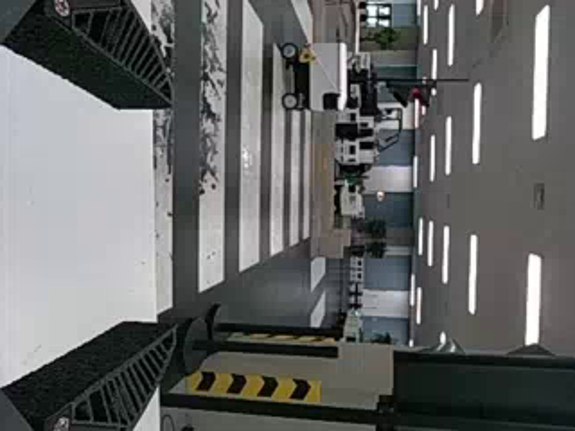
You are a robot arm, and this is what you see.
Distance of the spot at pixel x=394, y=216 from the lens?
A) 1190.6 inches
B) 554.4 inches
B
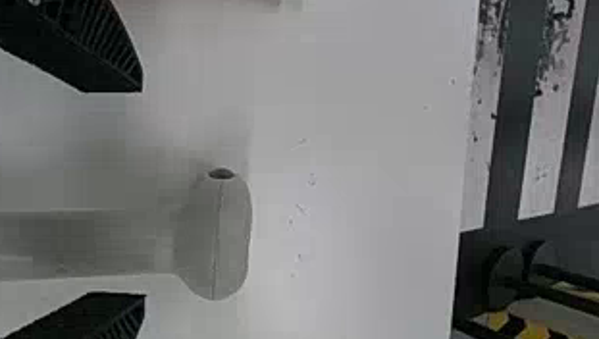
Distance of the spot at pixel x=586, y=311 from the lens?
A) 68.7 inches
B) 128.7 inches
A
